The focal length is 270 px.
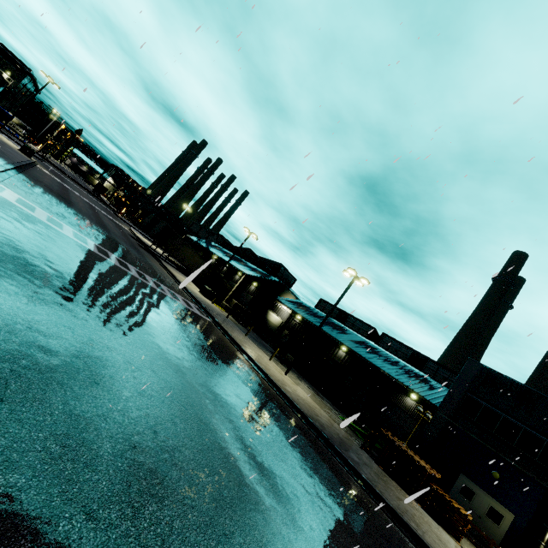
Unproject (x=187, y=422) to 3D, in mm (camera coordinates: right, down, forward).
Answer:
(-2056, 3514, 6480)

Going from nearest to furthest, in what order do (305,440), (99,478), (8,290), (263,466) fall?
(99,478) < (8,290) < (263,466) < (305,440)

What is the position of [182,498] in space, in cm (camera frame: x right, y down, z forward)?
(-147, 362, 442)

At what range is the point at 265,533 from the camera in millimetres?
5023

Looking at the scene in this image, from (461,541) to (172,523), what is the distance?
1774 centimetres

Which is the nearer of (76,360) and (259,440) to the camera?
(76,360)

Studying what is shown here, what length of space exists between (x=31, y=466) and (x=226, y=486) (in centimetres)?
346

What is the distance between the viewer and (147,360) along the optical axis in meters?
7.93

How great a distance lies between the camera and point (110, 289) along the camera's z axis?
11.3 m

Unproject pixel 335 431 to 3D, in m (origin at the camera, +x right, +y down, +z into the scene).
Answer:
(3.48, 8.98, 15.57)

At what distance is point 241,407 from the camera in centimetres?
981

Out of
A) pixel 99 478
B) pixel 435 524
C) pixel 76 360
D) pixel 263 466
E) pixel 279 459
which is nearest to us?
pixel 99 478

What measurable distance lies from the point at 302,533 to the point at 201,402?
12.7 feet

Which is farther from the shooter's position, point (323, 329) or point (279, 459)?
point (323, 329)

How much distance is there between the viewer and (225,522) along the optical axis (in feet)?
15.0

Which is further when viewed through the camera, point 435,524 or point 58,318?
point 435,524

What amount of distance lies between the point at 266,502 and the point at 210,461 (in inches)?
59.7

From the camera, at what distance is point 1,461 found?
10.2 ft

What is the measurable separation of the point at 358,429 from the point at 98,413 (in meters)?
20.8

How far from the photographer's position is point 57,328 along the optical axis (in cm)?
626

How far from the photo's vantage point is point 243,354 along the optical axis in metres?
18.3

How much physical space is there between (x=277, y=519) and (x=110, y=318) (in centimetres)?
712

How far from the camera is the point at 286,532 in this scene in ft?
17.8
